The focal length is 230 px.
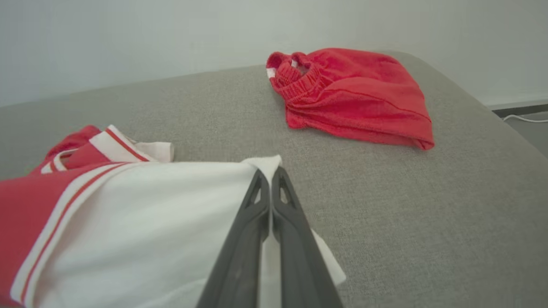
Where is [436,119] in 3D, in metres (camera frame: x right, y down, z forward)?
(0.189, -0.040, 0.259)

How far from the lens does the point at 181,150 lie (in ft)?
0.79

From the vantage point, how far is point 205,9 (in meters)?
0.45

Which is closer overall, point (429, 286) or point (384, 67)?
point (429, 286)

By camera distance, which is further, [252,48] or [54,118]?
[252,48]

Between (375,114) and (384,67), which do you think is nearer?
(375,114)

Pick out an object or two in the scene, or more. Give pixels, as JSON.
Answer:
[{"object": "white cable", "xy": [546, 120]}]

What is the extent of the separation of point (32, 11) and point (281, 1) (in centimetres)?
48.8

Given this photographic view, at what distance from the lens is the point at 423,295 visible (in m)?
0.15

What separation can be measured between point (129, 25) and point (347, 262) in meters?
0.57

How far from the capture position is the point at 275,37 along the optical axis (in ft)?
1.65

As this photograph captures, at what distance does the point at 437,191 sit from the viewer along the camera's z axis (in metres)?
0.19

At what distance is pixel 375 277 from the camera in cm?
15.5

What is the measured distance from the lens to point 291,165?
215 mm

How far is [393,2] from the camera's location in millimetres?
474

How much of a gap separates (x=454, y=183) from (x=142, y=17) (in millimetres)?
578

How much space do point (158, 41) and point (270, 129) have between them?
400 mm

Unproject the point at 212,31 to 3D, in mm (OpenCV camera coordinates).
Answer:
(-132, -262, 481)
